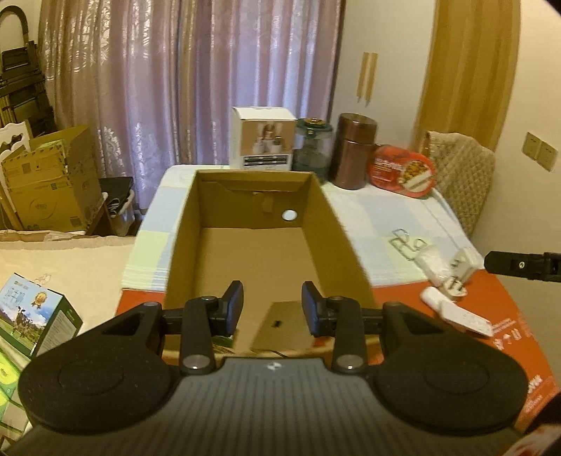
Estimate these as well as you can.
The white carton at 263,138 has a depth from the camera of 0.580 m.
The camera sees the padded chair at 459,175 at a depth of 0.787 m.
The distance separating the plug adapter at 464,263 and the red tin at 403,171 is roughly 0.353 m.
